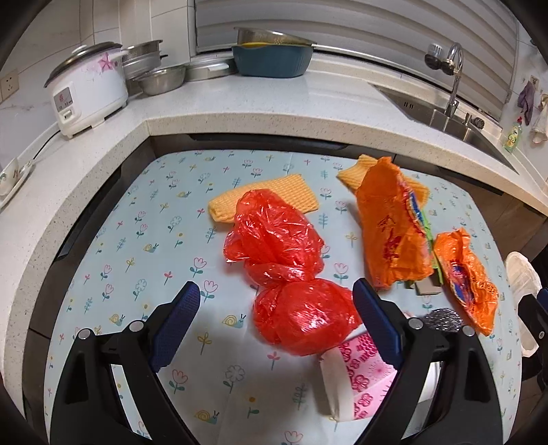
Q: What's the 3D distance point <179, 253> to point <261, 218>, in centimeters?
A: ~11.5 cm
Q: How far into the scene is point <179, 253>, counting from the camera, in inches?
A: ~8.7 in
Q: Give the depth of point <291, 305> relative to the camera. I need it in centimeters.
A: ~13.8 cm
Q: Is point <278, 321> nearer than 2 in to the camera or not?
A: no
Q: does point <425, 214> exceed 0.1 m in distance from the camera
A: yes
